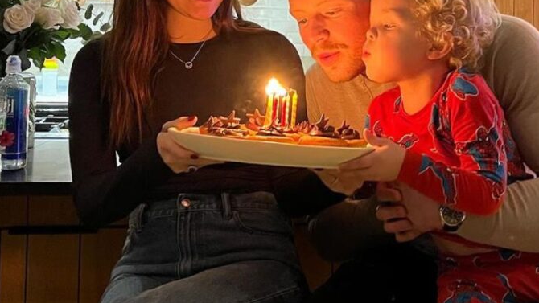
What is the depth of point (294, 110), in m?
1.311
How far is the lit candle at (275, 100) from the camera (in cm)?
125.0
